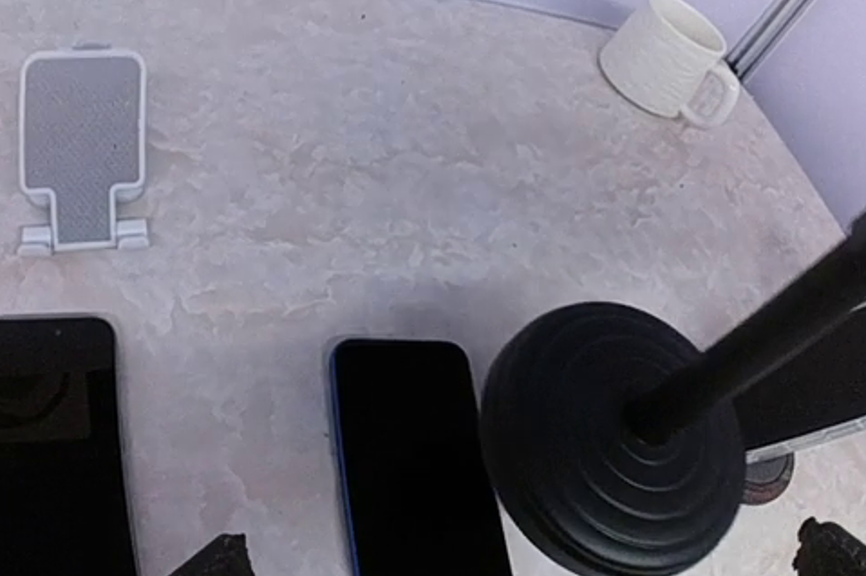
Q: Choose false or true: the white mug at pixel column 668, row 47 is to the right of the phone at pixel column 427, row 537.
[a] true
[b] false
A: a
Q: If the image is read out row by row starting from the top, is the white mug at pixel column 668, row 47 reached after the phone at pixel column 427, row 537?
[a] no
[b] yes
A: a
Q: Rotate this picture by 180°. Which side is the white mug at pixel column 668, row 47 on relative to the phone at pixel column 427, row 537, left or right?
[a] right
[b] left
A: b
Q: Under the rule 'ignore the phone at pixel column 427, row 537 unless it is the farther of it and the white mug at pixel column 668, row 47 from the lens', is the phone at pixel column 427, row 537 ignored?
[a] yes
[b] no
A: a
